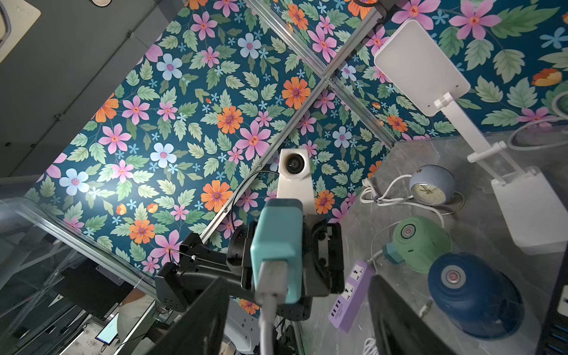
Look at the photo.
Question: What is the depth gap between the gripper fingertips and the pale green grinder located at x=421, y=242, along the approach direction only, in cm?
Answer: ~19.1 cm

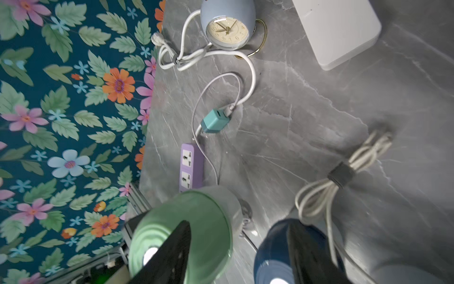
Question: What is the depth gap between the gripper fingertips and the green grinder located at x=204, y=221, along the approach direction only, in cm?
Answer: ~4.2 cm

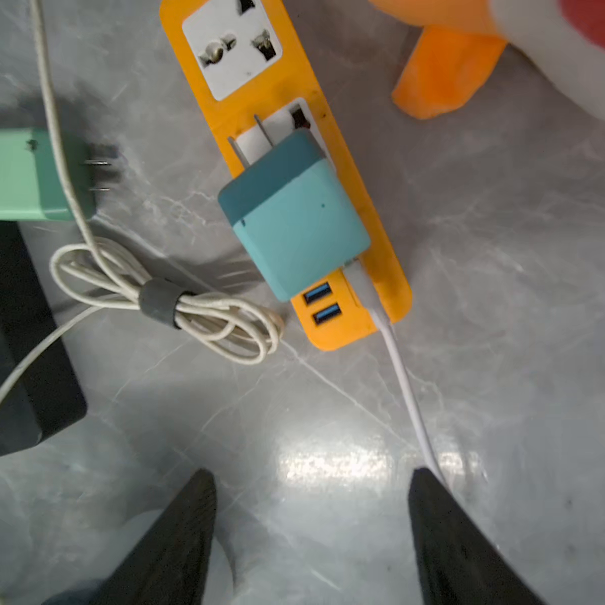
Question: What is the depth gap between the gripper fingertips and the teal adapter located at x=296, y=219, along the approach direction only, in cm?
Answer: ~5.5 cm

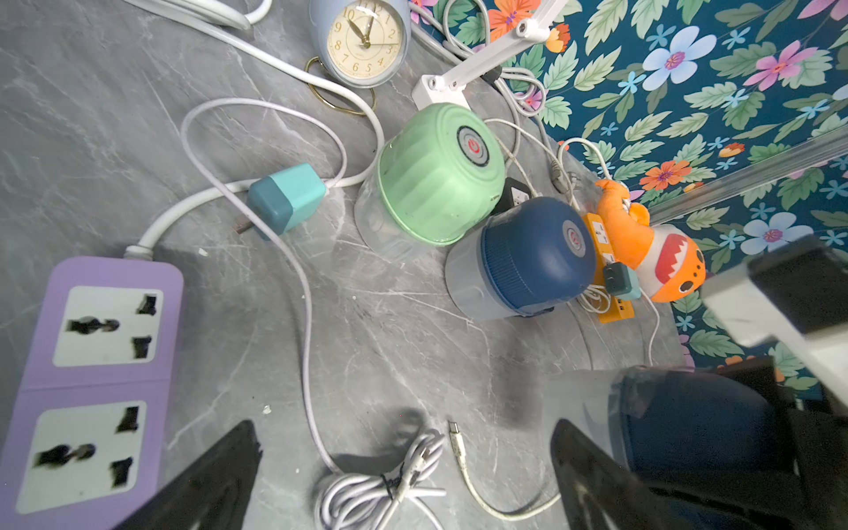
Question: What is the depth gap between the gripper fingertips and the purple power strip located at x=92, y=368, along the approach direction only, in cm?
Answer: ~3.4 cm

